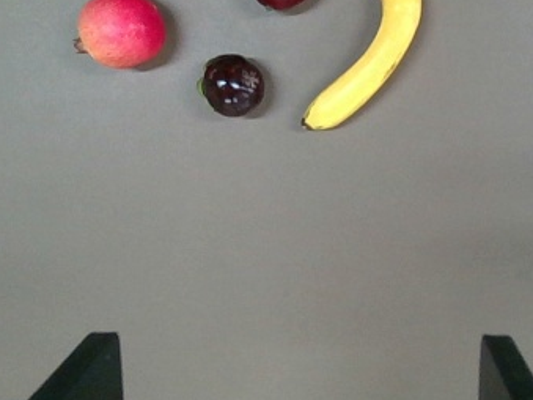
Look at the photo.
What's the planar correction from the current tool axis to the banana at (359,82)?
=> right by 2.9 cm; up by 7.6 cm
How deep is the banana at (359,82) relative to the fingertips, in the gripper's pointing direction?
=> 42.5 cm
